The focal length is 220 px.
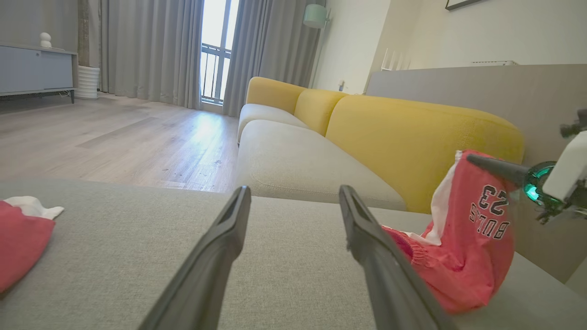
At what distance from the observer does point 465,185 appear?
12.13 inches

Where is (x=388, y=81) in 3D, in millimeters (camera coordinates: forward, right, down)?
(1587, 680, -670)

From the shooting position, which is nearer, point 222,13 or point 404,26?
point 404,26

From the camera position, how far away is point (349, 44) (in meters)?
2.275

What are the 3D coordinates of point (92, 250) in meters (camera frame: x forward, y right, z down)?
(0.238, -0.221, 0.084)

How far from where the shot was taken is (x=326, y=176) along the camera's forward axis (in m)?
0.730

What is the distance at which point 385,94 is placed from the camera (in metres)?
1.608

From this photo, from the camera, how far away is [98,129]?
1691 mm

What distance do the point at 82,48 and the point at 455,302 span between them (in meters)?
3.686

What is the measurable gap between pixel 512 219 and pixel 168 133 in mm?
2275

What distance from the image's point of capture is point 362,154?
3.804ft

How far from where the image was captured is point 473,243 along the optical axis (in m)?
0.290

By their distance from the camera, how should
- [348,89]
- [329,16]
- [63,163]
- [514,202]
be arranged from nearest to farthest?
[514,202]
[63,163]
[348,89]
[329,16]

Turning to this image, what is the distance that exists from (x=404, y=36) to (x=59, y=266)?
2.244 m

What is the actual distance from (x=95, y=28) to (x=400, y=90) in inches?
144.10

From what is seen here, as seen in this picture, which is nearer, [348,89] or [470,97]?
[470,97]

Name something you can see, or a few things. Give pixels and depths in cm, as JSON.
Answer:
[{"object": "garment", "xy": [477, 229], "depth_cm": 28.8}, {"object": "yellow backrest", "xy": [412, 138], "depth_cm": 84.5}, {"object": "grey sofa seat", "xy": [294, 160], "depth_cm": 79.0}]

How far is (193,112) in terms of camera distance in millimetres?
3175
